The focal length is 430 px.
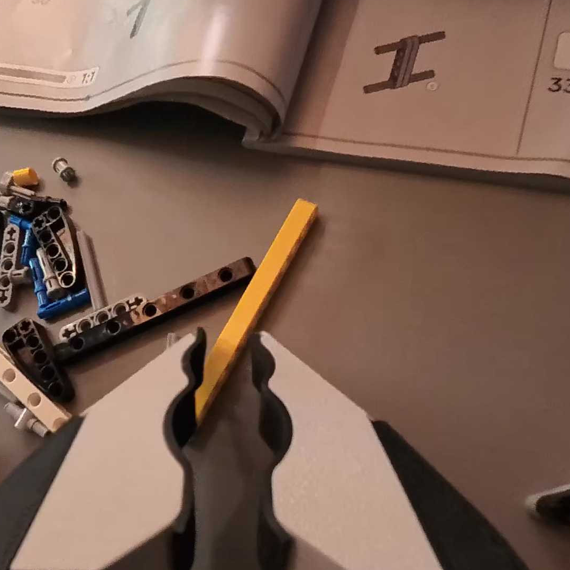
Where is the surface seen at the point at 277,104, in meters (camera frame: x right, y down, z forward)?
(-0.005, -0.063, 0.176)

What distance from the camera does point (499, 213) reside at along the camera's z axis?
0.572ft

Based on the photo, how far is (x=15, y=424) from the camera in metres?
0.147

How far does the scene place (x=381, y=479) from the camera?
0.077 metres

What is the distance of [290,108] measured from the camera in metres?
0.198

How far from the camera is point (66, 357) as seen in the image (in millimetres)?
157

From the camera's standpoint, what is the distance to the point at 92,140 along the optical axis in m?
0.208

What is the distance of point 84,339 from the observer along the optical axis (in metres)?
0.159

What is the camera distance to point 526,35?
20.1 centimetres

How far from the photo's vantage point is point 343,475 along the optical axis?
0.076 m

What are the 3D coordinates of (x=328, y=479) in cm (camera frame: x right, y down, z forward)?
(0.8, 3.6, 7.5)

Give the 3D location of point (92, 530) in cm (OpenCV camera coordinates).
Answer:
(-3.1, 4.0, 5.9)
